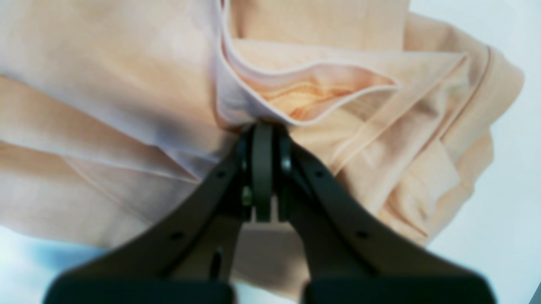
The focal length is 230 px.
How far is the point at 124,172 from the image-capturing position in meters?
0.116

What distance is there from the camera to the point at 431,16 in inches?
5.36

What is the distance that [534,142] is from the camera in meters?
0.167

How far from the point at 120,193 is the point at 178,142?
4.1 cm

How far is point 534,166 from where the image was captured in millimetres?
171

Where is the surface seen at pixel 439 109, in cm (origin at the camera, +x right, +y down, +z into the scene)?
(9.4, -2.4, 12.9)

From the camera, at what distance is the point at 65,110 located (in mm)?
109

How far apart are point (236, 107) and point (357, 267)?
0.277 ft

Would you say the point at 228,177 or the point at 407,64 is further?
the point at 407,64

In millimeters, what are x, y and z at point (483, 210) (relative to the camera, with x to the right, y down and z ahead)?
(160, 43, 172)

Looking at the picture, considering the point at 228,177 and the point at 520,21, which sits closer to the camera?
the point at 228,177

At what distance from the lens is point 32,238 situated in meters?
0.114

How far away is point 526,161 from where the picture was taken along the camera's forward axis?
0.170m

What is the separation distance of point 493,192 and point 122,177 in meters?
0.248

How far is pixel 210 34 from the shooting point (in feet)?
0.355

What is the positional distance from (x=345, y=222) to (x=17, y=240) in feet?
0.517

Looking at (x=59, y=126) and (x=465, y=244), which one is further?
(x=465, y=244)
